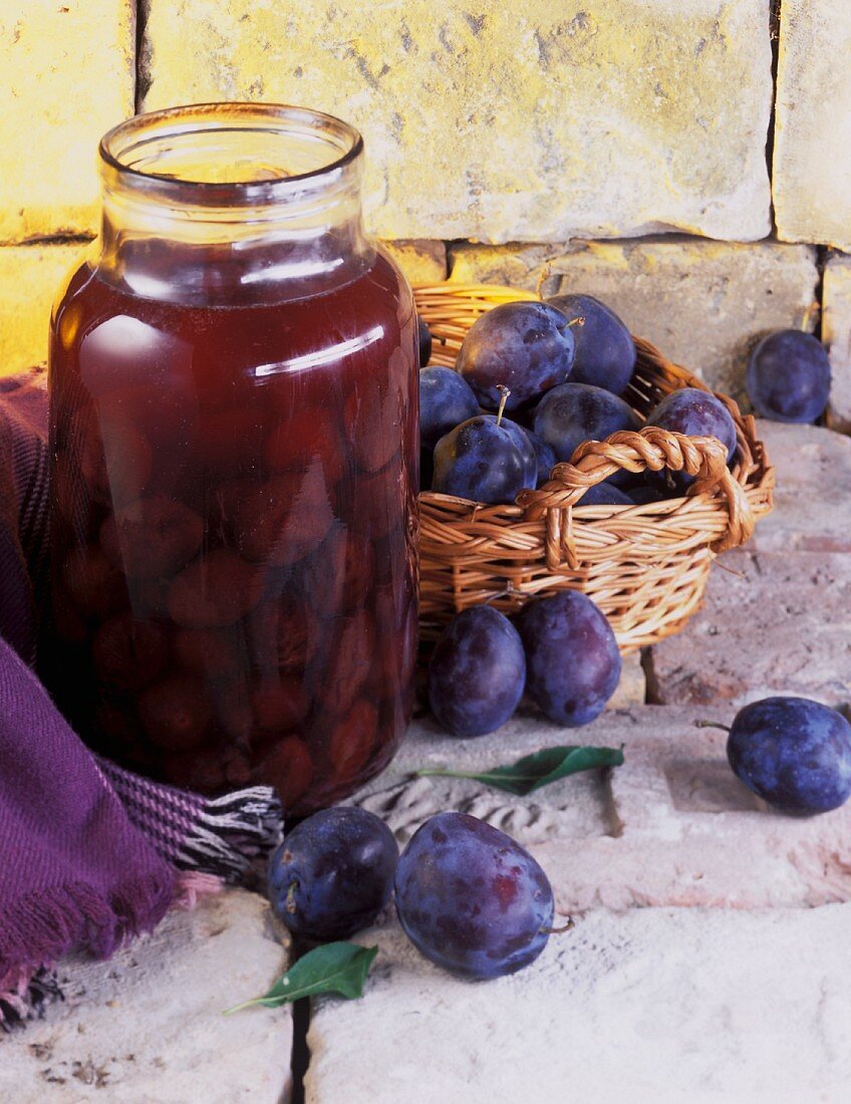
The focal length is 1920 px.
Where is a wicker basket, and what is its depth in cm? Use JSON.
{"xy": [581, 536], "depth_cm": 70.2}
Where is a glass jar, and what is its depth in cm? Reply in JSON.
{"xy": [238, 463], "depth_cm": 58.6}
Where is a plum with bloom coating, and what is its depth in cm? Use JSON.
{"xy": [473, 896], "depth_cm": 59.0}
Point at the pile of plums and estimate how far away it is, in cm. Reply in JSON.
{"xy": [545, 403], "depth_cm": 75.1}
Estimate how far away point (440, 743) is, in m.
0.715
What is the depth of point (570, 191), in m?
0.895
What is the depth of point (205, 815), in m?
0.636
